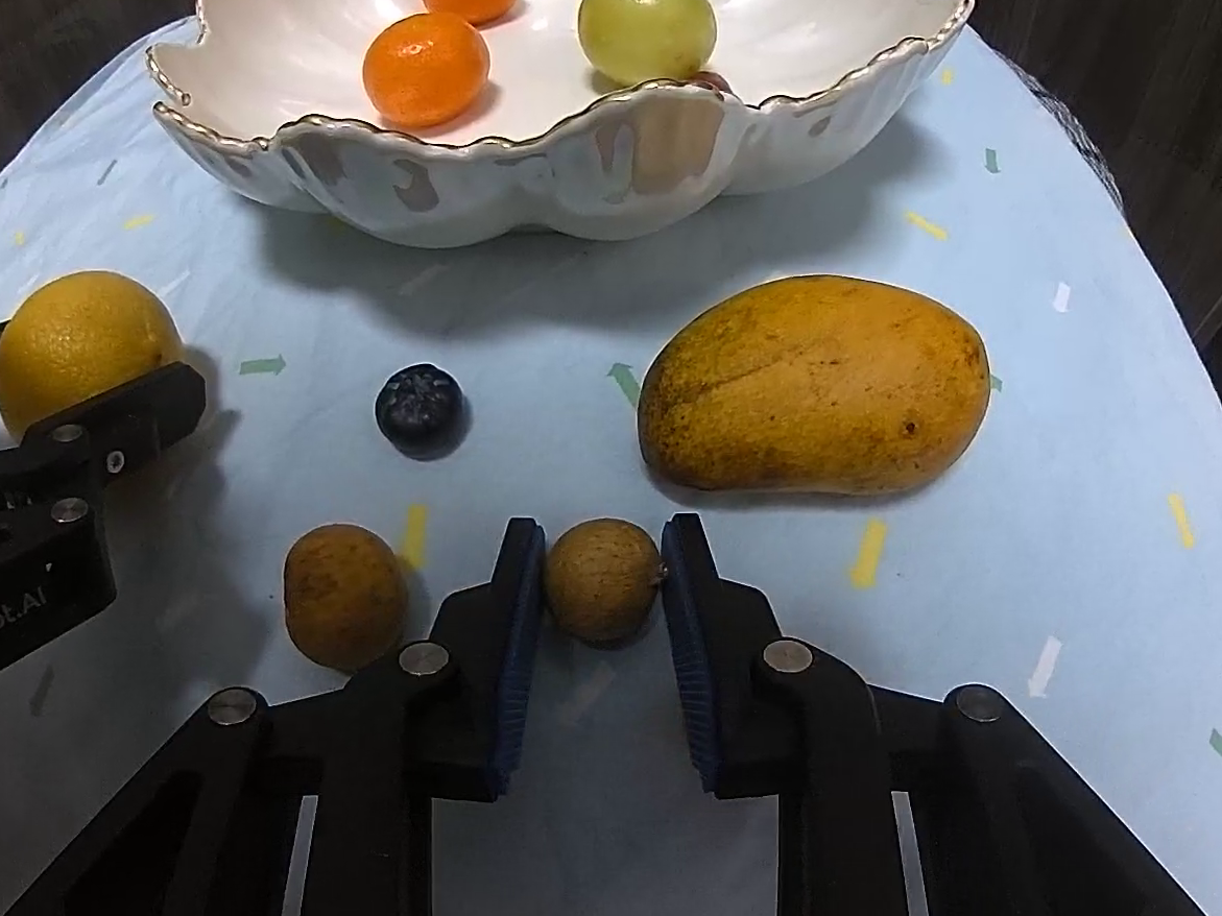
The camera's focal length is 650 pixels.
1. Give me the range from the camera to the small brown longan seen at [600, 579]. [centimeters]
10.6 cm
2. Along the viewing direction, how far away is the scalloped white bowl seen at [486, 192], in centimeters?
12.9 cm
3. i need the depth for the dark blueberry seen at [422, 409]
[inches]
5.6 in
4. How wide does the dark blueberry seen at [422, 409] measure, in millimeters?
21 mm
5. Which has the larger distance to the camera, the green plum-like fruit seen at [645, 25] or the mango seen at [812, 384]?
the green plum-like fruit
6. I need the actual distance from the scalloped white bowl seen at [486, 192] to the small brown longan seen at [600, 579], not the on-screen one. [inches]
3.1 in
